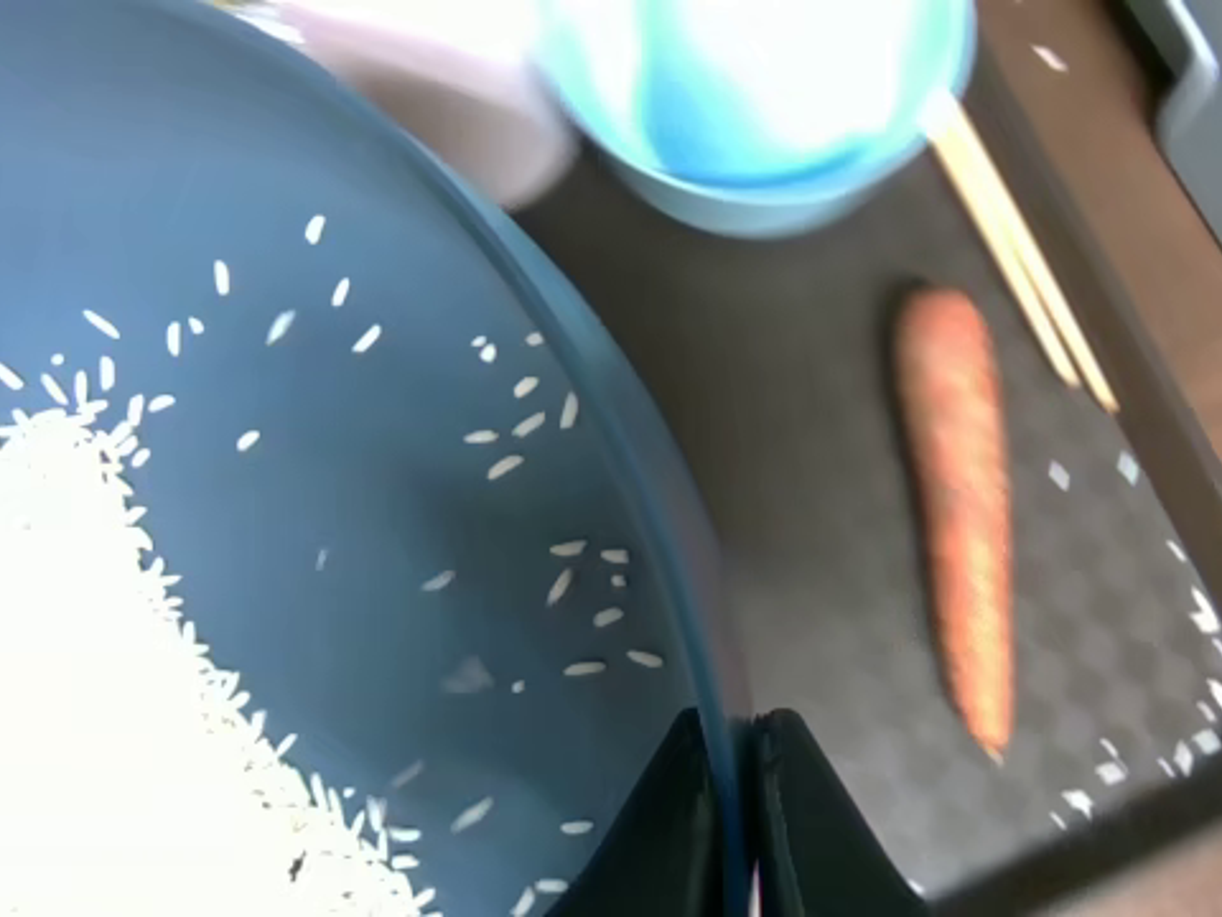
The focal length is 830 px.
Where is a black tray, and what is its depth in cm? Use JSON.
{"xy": [749, 319], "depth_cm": 25.9}
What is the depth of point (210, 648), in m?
0.137
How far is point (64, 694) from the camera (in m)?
0.139
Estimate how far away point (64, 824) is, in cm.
13.9
